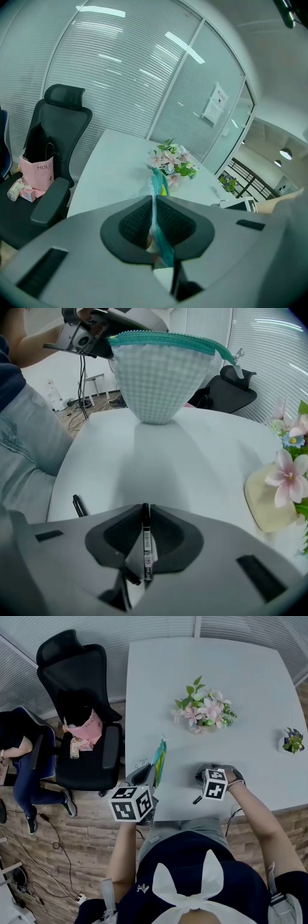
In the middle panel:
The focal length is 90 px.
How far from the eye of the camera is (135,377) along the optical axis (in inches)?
3.84

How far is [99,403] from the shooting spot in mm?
1906

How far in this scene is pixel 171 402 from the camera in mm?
142

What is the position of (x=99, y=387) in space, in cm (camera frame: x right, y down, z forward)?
(-165.7, -234.7, 206.4)

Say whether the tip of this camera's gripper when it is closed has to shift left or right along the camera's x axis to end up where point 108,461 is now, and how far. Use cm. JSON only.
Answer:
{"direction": "left", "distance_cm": 6.5}

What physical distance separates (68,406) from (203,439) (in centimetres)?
381.5

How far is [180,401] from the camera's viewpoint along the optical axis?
5.51 inches

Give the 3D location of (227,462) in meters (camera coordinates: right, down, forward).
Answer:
(0.154, 0.001, 0.166)

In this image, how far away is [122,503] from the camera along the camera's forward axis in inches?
4.57

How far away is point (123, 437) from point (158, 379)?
131mm

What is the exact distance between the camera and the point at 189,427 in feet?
0.73

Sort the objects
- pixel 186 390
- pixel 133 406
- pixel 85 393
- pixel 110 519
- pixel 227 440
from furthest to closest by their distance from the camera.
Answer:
pixel 85 393 > pixel 227 440 > pixel 133 406 > pixel 186 390 > pixel 110 519

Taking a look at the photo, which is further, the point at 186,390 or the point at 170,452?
the point at 170,452

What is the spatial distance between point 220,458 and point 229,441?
0.09 m

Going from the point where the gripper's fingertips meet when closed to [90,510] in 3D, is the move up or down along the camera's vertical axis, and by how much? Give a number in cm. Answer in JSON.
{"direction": "down", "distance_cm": 2.0}

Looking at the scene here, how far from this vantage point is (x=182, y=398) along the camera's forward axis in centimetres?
13.2

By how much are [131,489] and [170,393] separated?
16.1cm

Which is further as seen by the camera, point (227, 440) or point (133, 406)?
point (227, 440)

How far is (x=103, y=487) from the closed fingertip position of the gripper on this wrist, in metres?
0.07

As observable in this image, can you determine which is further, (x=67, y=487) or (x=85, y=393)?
(x=85, y=393)

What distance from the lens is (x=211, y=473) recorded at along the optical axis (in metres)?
0.15

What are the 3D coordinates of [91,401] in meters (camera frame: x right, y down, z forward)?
(-1.601, -1.600, 1.765)

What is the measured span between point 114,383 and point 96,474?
3.25 meters

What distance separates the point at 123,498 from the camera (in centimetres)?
12.0

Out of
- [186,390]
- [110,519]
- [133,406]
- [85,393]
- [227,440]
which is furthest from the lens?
[85,393]

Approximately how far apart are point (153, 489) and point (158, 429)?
0.14 metres

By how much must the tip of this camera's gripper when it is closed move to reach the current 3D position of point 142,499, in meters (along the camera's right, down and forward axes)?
(0.002, 0.002, 0.016)
